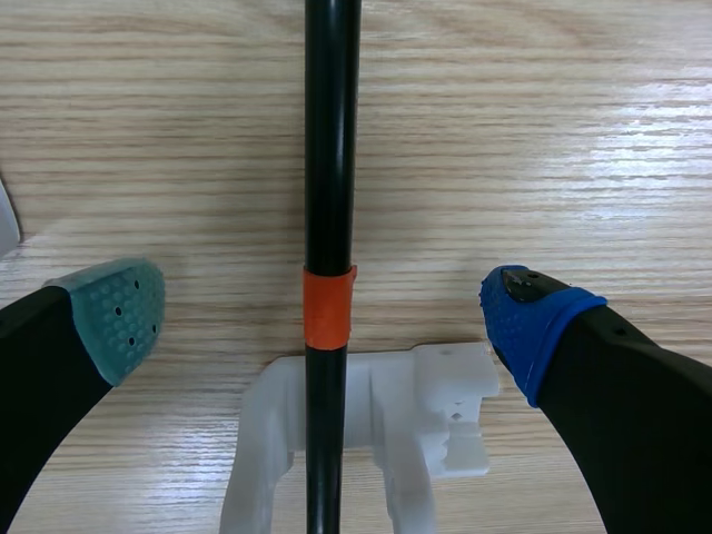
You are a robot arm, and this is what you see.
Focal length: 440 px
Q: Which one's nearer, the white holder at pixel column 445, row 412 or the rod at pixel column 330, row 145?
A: the rod
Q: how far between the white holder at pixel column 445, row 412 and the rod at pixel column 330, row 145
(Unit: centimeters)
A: about 9.7 centimeters
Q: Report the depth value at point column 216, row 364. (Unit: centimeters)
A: about 15.5 centimeters
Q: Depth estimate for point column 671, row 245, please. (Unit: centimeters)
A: about 14.4 centimeters
